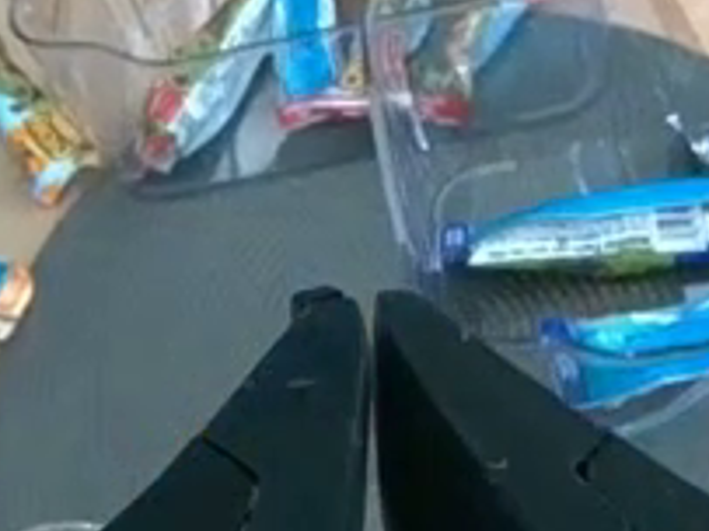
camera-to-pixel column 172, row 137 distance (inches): 21
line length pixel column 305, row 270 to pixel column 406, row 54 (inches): 4
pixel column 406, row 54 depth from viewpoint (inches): 20
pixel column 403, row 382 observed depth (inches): 4
